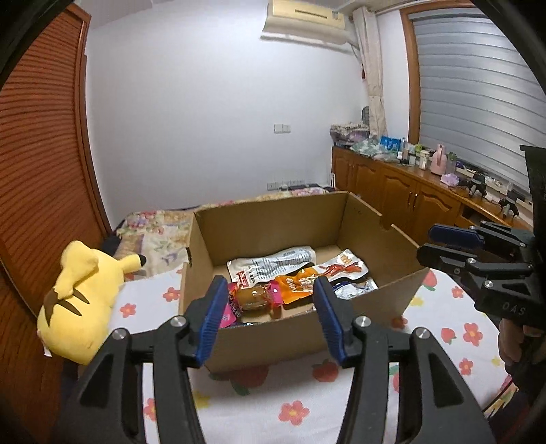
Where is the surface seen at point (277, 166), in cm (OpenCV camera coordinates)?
(5.8, -59.8, 200.2)

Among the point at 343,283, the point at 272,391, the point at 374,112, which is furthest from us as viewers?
the point at 374,112

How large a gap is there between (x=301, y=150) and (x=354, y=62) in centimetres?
124.5

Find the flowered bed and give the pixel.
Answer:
(307, 410)

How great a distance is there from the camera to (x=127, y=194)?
1.645m

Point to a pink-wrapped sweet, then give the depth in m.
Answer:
[254, 297], 0.285 m

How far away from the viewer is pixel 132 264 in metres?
0.589

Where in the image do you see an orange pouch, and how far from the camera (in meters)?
(295, 289), 0.328 meters

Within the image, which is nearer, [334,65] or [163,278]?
[163,278]

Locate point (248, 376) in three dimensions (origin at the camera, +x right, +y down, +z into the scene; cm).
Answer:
(-2.7, 17.8, 20.3)

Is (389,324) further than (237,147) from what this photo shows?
No

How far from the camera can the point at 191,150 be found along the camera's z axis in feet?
5.510

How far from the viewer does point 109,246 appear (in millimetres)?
808

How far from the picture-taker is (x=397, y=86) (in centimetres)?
133.9

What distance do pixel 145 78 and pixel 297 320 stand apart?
2.024 meters

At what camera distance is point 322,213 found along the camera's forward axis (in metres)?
0.385

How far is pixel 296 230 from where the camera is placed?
388 mm

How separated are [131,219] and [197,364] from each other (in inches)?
50.81

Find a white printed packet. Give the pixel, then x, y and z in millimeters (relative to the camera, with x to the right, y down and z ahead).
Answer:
(273,265), at (4, 69, 376)

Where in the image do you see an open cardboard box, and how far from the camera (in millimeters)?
(300, 328), 173 millimeters

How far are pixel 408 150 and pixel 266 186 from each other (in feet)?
4.635

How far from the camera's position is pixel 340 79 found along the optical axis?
5.583 feet
